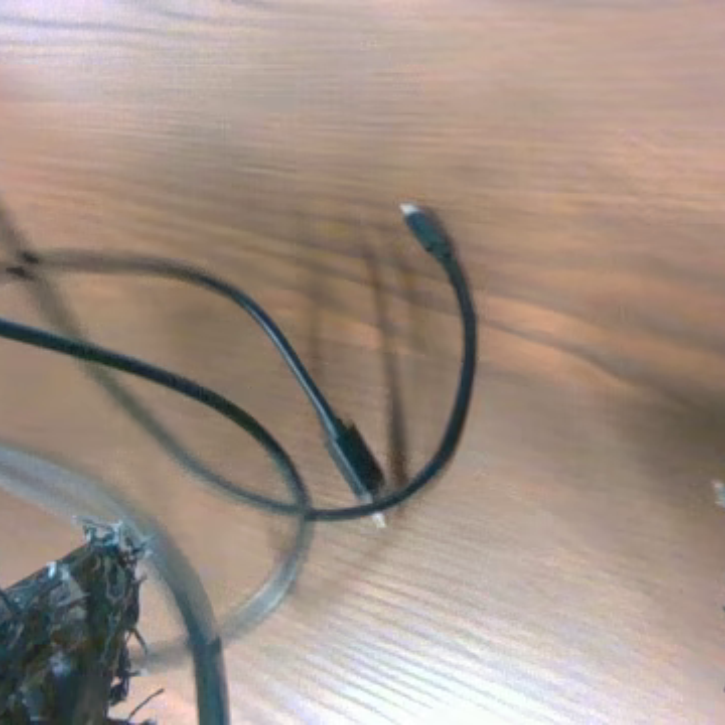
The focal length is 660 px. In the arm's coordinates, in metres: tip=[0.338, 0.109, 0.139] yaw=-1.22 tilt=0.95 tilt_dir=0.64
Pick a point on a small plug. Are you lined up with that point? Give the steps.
Small plug: pixel (347, 446)
Going straight down, the gripper lands at: (584, 650)
Error right in the picture ≈ -0.090 m
Error up in the picture ≈ 0.081 m
Picture right, in the arm's axes = (cos(yaw), sin(yaw)) = (cos(-1.22), sin(-1.22)) = (0.344, -0.939)
Picture up, in the arm's axes = (-sin(yaw), cos(yaw)) = (0.939, 0.344)
Move = error right × picture right + error up × picture up = -0.090 × (0.344, -0.939) + 0.081 × (0.939, 0.344) = (0.045, 0.112) m
Goal = tip + move = (0.338, 0.109) + (0.045, 0.112) = (0.383, 0.221) m
Distance to move = √(0.045² + 0.112²) = 0.121 m
Lined up (within 0.02 m)? 0.121 ≥ 0.02, so no
